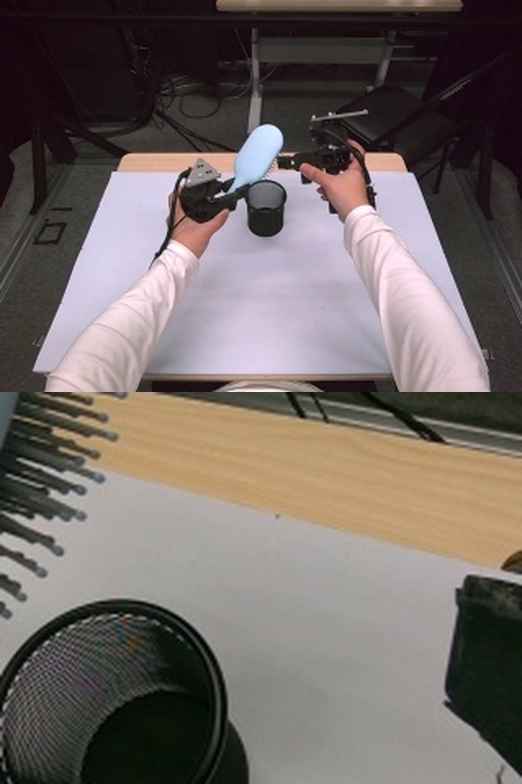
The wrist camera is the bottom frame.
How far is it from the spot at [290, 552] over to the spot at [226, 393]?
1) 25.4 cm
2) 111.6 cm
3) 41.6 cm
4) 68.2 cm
2)

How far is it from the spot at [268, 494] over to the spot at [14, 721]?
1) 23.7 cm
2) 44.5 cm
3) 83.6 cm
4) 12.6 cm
1)

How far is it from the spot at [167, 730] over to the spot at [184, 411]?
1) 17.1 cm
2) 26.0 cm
2)

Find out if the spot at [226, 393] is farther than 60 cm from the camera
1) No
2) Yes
2)

